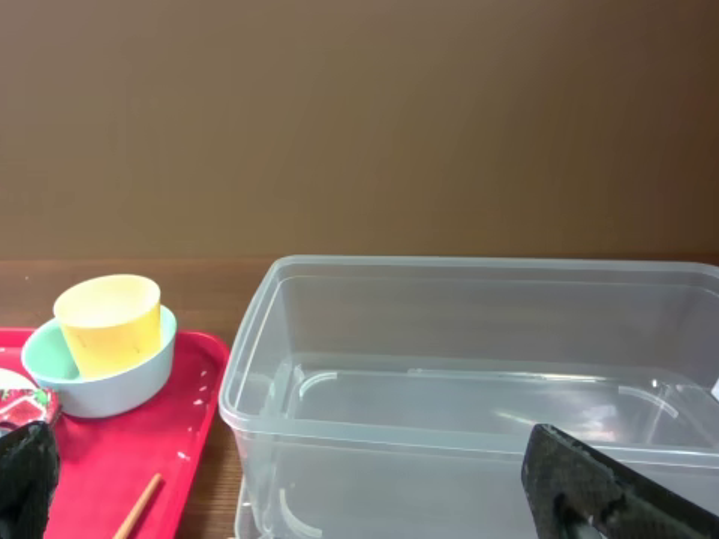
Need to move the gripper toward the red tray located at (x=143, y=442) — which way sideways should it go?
left
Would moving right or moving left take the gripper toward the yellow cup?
left
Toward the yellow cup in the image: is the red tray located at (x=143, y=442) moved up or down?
up
